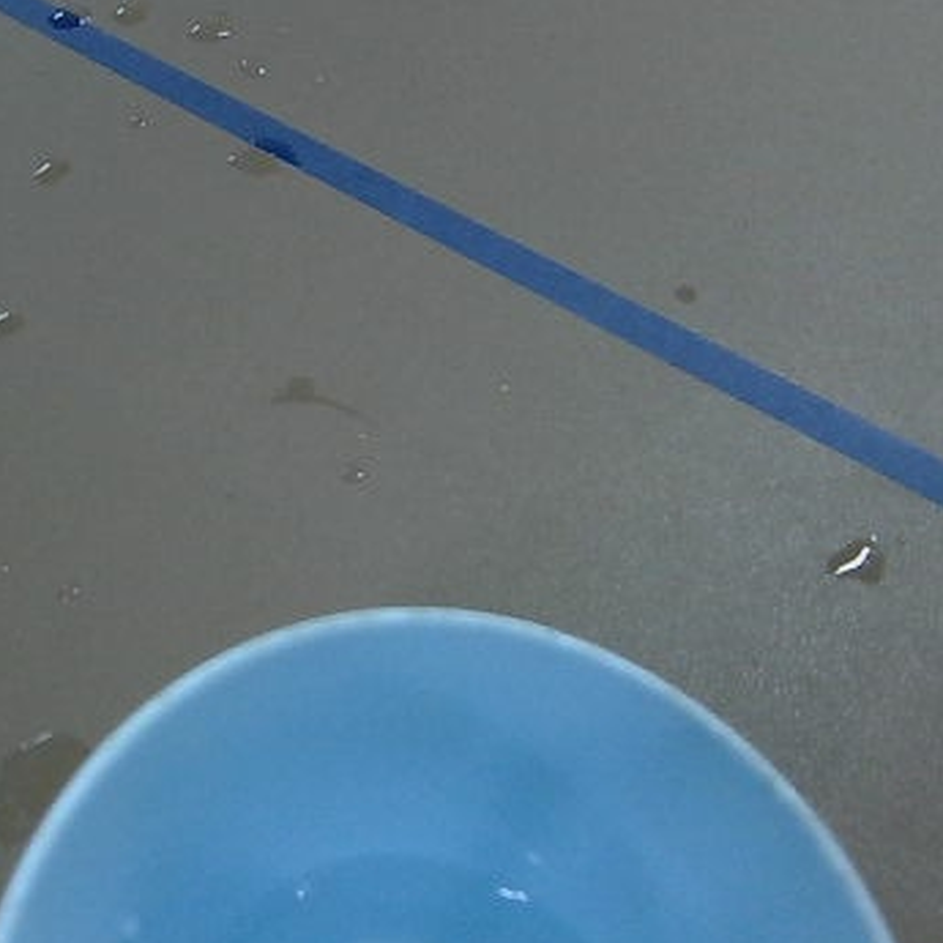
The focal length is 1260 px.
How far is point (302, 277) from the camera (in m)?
0.264
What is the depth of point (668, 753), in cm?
16.0
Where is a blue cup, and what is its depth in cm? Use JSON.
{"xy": [392, 835], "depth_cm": 17.7}
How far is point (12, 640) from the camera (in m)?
0.214
